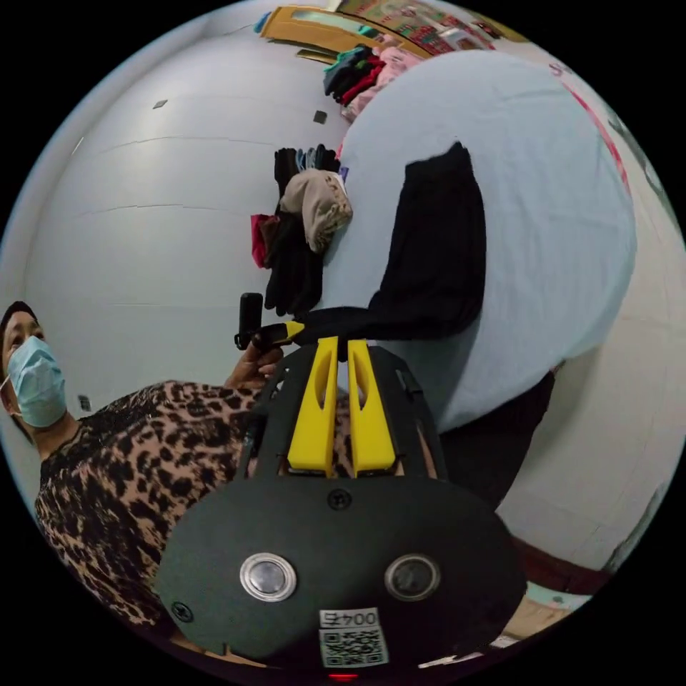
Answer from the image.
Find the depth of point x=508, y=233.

237mm.

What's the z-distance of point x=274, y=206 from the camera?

1147mm.

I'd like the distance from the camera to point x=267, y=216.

952mm.

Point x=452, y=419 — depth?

348mm.

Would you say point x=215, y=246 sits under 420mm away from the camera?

No.

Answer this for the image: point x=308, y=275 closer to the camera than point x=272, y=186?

Yes.

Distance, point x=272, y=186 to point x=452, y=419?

1676mm.

